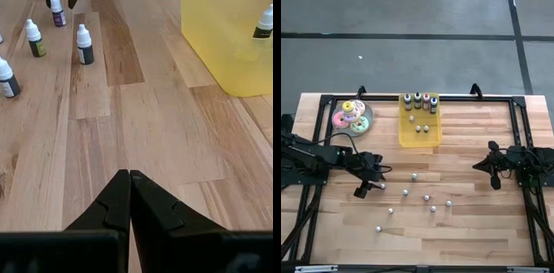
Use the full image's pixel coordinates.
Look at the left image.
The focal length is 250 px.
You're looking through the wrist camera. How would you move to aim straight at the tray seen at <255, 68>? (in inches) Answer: 5.0 right / 1.4 up
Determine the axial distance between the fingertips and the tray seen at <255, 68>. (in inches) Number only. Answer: 5.3
